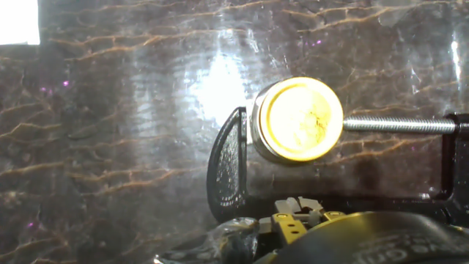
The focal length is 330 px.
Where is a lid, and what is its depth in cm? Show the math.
Location: (302, 114)
Edges: (259, 119), (342, 119)
Span in the image = 342 - 259 = 83 px
Physical span ≈ 6.9 cm
Depth = focal length * physical span / span in the image = 330 * 6.9 / 83 = 27.4 cm
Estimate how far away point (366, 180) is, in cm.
36.9
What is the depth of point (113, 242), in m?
0.365
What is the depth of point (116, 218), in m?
0.365
